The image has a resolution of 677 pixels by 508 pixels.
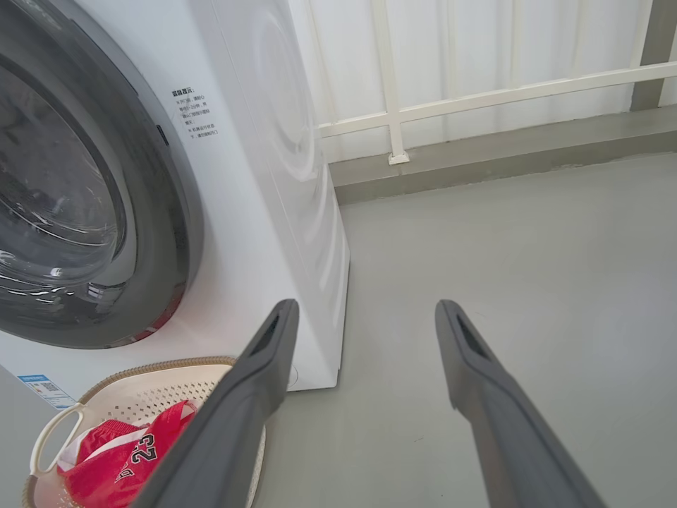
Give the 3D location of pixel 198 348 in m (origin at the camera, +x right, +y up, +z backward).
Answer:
(-0.224, -0.151, -0.563)

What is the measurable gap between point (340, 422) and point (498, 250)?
1.838 ft

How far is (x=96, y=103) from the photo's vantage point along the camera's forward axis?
32.1 centimetres

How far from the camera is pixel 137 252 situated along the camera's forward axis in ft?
1.399

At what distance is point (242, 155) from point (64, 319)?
0.363 m

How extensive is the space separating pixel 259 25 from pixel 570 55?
3.983 feet

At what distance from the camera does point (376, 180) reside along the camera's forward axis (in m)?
1.200

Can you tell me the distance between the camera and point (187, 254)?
0.411m

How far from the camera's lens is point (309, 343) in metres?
0.540

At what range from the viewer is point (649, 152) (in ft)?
3.533

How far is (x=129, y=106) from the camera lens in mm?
321

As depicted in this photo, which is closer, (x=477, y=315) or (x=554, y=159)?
(x=477, y=315)

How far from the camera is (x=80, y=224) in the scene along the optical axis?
0.500m

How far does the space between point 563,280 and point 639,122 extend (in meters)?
0.877

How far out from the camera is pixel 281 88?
52.6cm

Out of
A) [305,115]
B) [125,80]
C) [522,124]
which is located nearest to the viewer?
[125,80]

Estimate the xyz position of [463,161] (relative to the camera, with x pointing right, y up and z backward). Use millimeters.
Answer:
(432, 319, -1178)

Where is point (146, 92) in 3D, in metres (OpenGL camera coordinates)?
(-0.187, 0.157, -0.340)

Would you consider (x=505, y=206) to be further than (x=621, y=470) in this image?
Yes

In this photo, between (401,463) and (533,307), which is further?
(533,307)

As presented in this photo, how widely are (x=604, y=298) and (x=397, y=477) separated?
1.692 ft

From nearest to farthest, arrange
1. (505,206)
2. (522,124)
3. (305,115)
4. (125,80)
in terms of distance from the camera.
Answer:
(125,80) → (305,115) → (505,206) → (522,124)

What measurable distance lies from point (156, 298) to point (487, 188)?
40.56 inches
